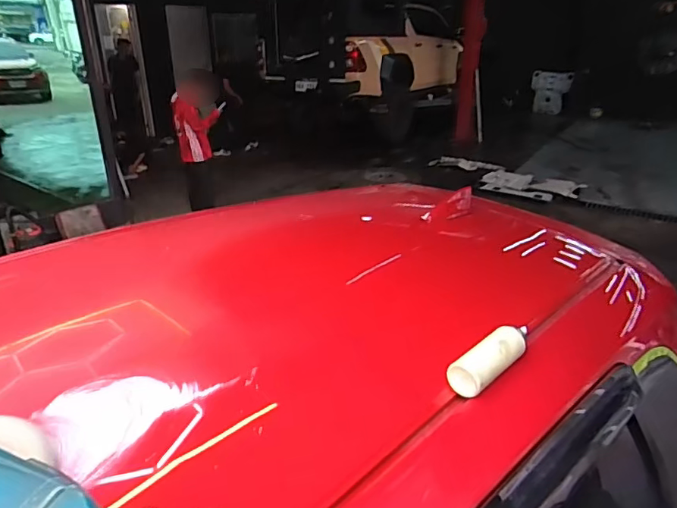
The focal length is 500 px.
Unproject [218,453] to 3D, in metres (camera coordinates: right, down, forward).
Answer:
(-0.150, 0.248, 0.623)

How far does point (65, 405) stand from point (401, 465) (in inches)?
17.88

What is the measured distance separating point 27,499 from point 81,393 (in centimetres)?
30.1

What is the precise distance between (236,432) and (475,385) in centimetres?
33.7

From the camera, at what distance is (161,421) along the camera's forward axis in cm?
65.5

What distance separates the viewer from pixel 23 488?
420mm

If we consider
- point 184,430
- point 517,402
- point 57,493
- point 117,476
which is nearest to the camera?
point 57,493

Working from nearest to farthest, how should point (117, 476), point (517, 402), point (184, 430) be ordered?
point (117, 476) < point (184, 430) < point (517, 402)

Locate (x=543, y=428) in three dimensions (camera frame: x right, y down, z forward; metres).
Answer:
(0.290, 0.247, 0.715)

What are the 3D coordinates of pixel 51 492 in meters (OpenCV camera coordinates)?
(-0.235, 0.196, 0.408)

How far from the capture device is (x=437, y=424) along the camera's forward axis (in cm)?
69.7

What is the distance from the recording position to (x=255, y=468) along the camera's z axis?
0.616 meters

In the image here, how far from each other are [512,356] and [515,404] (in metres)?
0.074

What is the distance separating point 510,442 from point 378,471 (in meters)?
0.196

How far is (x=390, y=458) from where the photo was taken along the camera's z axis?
63.9 centimetres

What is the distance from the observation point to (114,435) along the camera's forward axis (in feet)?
2.076

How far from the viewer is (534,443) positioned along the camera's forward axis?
0.689 m

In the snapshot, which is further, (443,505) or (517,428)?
(517,428)

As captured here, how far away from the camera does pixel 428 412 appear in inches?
28.56

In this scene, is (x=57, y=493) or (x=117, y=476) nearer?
(x=57, y=493)

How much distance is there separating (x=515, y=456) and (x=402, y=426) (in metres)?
0.150

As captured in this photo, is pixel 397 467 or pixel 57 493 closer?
pixel 57 493

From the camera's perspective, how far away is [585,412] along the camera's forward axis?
790mm
